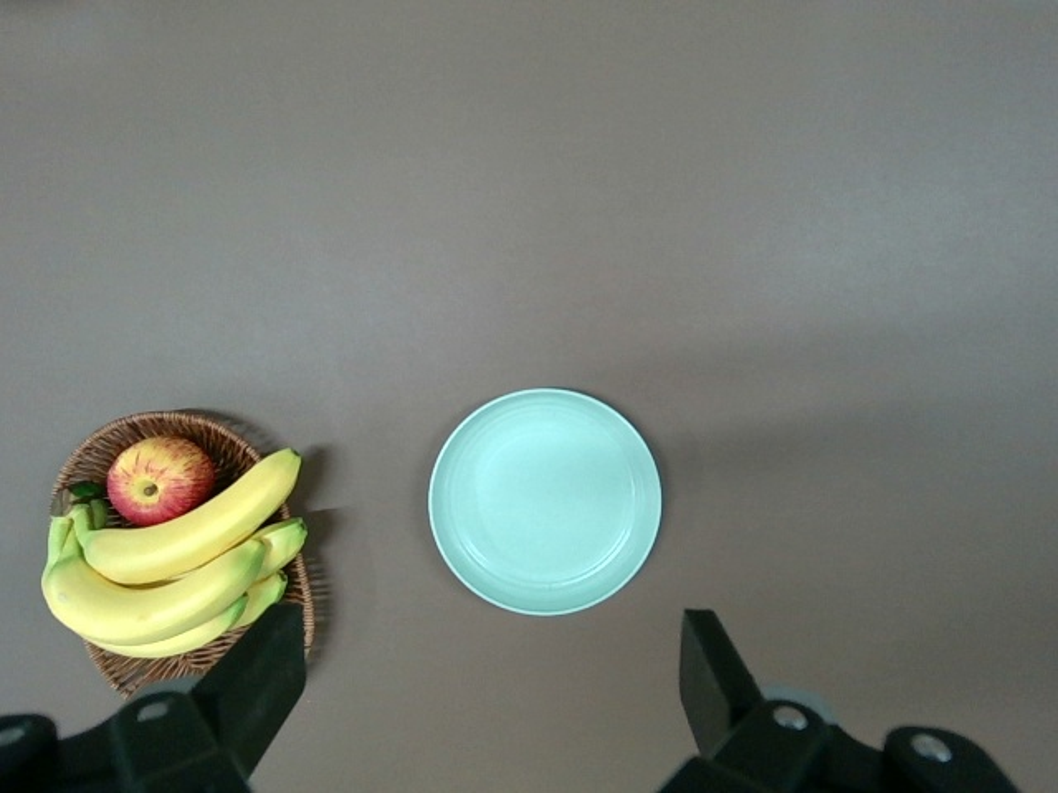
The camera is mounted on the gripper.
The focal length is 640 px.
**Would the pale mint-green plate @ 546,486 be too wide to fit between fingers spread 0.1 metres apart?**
yes

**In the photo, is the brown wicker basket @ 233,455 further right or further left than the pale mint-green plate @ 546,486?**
left

